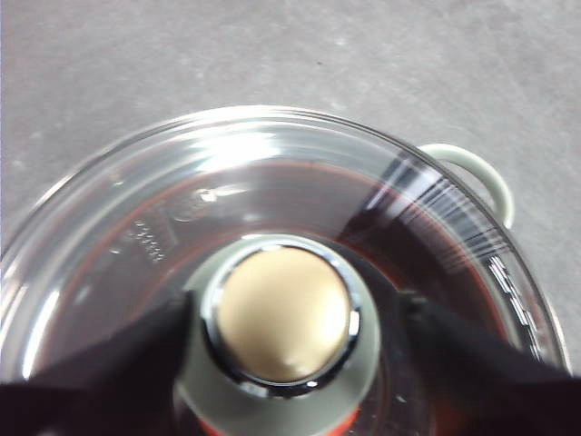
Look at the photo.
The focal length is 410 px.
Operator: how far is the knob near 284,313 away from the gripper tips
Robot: approximately 0.4 in
